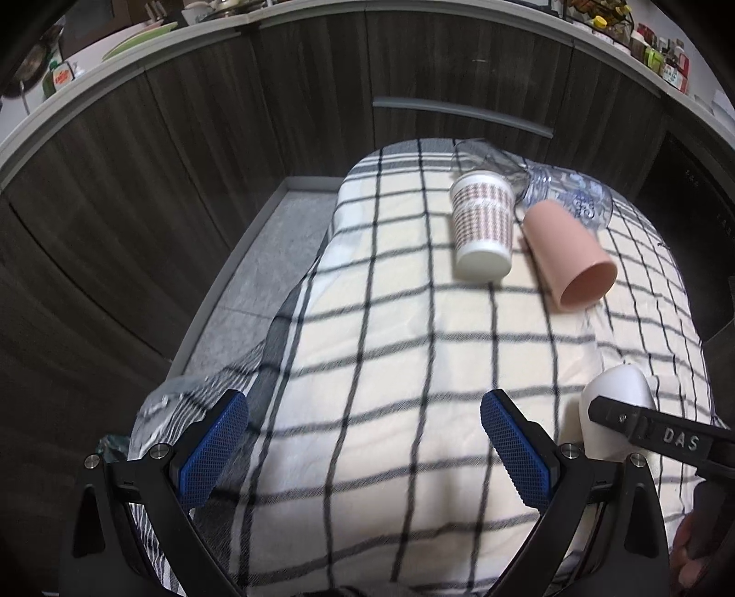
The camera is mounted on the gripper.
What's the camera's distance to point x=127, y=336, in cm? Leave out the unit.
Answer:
47.8
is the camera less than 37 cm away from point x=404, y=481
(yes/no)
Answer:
yes
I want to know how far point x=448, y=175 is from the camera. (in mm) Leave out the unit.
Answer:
350
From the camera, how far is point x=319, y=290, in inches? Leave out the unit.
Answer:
10.1
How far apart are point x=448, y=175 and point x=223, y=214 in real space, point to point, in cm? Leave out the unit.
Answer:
69.7
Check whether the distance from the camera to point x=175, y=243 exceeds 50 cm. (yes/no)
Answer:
yes
